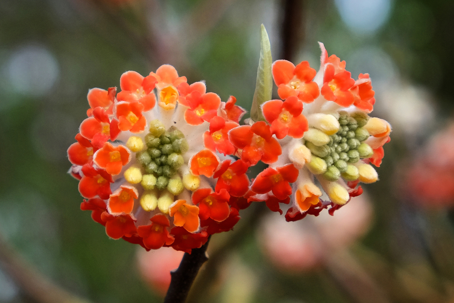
How far does the green leaf @ (262, 77) extend at its longest (cm)? Tell me briefly. -> Best guess, 2.5 centimetres.
What's the z-distance of the green leaf @ (262, 77) from the camera (cm)? Tell me briefly. -> Roughly 12.5 centimetres from the viewpoint.
Compute the norm of the vector from the green leaf @ (262, 77) to the pale yellow floret @ (324, 123). (in cm) Tell me briefly. -> Approximately 2.0 centimetres.
